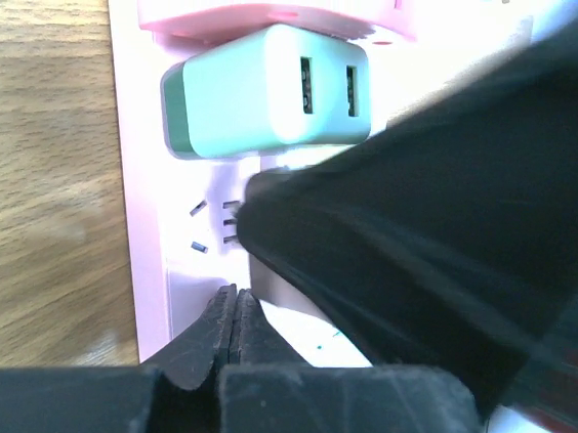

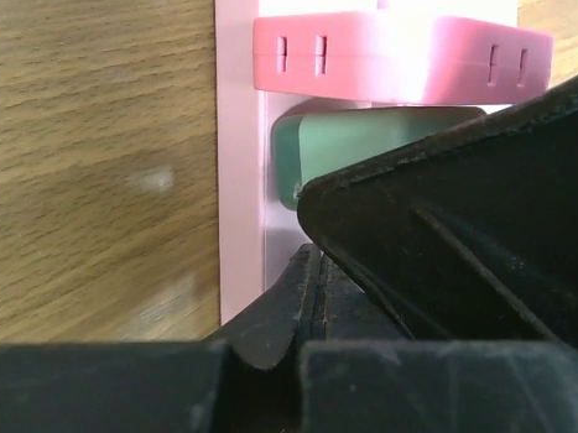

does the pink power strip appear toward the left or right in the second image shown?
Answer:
Right
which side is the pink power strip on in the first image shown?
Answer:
Left
